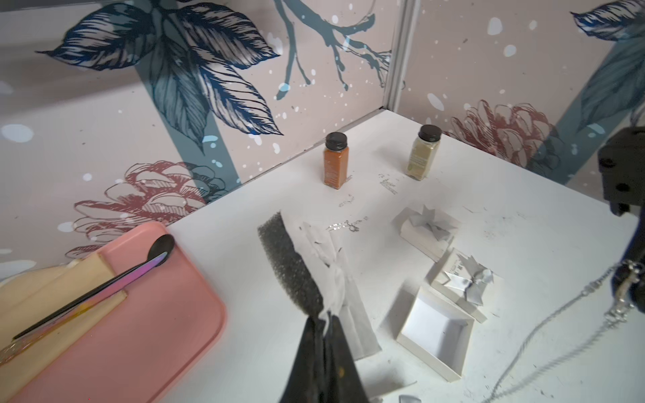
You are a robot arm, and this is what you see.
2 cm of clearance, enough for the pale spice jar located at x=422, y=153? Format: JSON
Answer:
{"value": false}
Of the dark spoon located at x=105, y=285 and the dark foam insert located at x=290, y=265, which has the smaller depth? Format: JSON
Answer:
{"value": "dark foam insert"}
